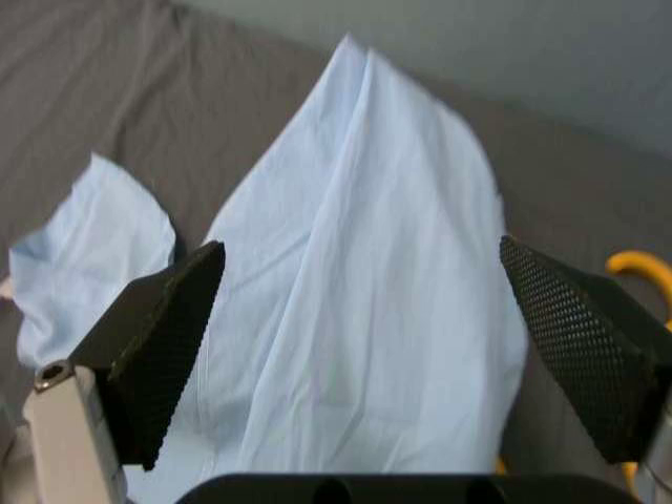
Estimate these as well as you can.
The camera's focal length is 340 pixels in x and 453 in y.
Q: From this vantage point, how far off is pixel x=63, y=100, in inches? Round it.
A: About 18 inches
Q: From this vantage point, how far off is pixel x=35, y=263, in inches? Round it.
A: About 13 inches
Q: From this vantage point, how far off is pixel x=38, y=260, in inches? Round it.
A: About 13 inches
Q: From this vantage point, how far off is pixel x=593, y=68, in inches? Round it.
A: About 15 inches
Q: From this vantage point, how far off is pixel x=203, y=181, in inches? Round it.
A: About 15 inches
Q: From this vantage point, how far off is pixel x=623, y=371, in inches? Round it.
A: About 3 inches
